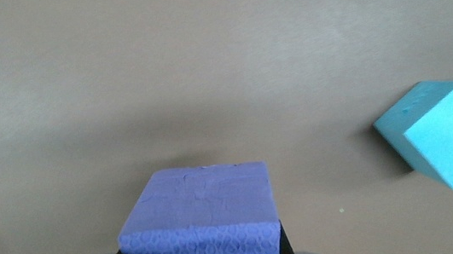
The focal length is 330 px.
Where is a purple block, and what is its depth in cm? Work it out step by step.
Location: (199, 238)
Endpoints: (119, 238), (279, 238)
Apparent size = 279 - 119 = 160 px
True size: about 5.8 cm
Distance = focal length * true size / apparent size = 330 * 5.8 / 160 = 12.0 cm
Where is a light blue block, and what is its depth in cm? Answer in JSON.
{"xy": [441, 127], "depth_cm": 24.9}
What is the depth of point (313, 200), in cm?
31.0
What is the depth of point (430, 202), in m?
0.309
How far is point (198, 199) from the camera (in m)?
0.138
